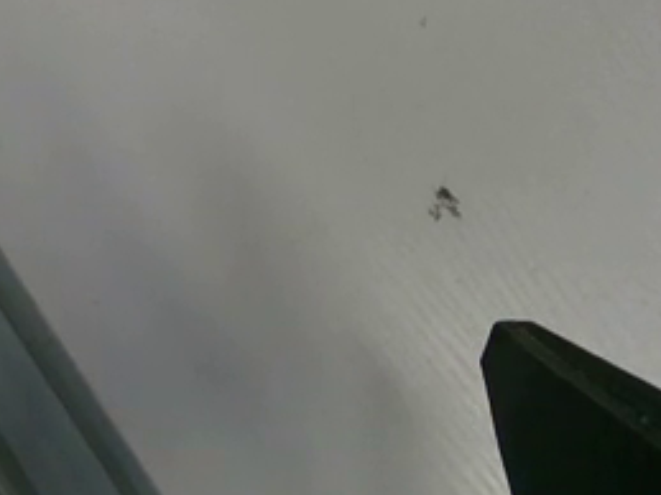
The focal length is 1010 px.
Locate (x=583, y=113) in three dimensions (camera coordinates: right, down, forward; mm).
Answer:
(72, -39, 299)

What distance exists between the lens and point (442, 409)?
0.945 ft

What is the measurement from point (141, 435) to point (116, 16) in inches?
5.05

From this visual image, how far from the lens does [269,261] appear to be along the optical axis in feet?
0.966

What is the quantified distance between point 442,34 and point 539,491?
0.635ft

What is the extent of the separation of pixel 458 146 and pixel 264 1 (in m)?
0.074

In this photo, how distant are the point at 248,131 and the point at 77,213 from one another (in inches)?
2.26

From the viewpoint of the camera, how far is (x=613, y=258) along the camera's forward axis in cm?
29.3

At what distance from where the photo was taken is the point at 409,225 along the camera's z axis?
0.968ft

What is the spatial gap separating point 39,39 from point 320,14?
8.8 centimetres

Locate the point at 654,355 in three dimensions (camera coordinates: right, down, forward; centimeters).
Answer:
(8.7, 2.9, 28.9)

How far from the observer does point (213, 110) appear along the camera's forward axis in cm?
30.1

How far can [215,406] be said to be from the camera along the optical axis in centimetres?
28.9

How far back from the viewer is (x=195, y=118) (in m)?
0.301

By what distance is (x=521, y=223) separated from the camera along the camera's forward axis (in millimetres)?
295

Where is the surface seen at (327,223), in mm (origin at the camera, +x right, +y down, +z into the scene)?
(-1, -7, 296)

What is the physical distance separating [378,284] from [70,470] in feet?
0.353

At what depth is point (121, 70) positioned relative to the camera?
11.95 inches
